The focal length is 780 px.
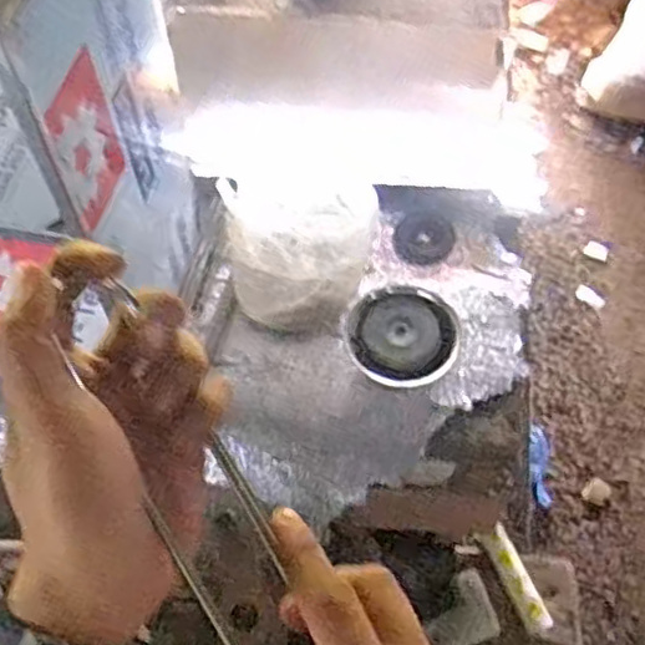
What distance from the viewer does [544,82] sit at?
8.838 feet

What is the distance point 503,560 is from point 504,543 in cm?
3.1

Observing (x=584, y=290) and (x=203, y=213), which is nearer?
(x=203, y=213)

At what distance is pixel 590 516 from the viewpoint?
1.930 meters

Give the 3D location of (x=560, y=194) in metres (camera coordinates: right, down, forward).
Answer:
(0.760, -0.406, 2.486)

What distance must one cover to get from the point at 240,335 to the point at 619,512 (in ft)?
4.255

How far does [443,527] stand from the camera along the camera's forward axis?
4.777 ft

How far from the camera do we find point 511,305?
1122 mm

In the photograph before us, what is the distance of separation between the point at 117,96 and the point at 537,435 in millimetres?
1571

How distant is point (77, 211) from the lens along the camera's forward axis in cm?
75.8

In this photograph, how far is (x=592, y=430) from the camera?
81.30 inches

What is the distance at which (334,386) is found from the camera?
1.060m

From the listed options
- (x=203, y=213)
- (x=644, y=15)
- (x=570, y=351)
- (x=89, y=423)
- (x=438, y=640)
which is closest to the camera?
(x=89, y=423)

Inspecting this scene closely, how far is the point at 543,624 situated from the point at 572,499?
643 mm

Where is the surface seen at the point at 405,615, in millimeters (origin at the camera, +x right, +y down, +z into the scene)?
(33, 117, 307)

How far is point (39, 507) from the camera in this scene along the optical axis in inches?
10.92

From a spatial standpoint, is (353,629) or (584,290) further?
(584,290)

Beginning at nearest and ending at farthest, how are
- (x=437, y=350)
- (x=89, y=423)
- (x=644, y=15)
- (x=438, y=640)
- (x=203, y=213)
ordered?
(x=89, y=423) < (x=437, y=350) < (x=203, y=213) < (x=438, y=640) < (x=644, y=15)

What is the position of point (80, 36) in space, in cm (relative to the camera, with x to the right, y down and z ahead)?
(-22.5, -26.5, 72.9)

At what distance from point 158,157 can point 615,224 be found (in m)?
1.858

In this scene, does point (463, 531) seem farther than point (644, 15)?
No

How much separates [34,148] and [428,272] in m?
0.618

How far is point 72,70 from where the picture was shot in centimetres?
73.2
